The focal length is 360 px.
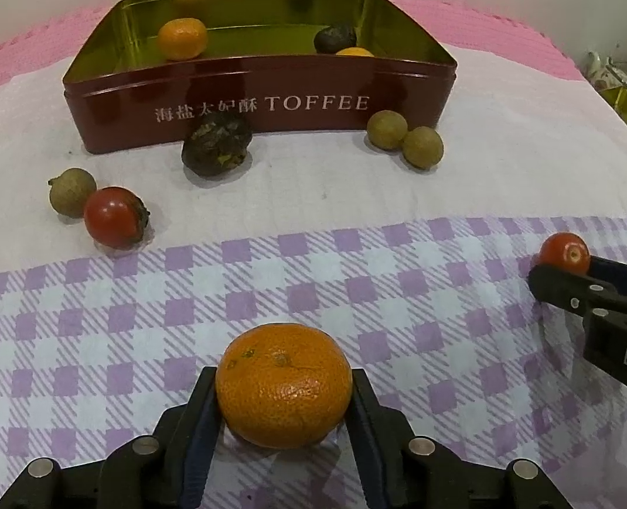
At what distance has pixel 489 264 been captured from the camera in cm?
17.2

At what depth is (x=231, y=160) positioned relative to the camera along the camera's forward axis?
173mm

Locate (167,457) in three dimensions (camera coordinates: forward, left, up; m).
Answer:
(0.068, 0.033, -0.046)

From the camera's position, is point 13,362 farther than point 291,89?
No

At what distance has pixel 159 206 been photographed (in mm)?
167

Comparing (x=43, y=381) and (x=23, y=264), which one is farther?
(x=23, y=264)

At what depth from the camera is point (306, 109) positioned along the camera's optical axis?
0.20 m

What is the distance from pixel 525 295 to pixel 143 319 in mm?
184

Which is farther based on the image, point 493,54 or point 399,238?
point 493,54

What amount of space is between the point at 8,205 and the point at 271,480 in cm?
20.7

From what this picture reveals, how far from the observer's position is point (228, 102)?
18.1 cm

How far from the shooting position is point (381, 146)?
203 millimetres

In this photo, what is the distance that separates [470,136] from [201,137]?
0.18 metres

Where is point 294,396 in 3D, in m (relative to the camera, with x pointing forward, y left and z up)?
(0.092, 0.005, -0.038)

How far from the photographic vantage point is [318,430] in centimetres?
9.4

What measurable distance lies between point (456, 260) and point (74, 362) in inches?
7.12

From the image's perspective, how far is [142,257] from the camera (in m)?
0.15

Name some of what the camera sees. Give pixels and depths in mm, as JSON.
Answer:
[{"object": "dark red toffee tin", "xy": [256, 106], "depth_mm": 188}, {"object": "purple-checked cloth", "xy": [45, 355], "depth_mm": 118}, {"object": "mandarin", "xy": [283, 393], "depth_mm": 92}]
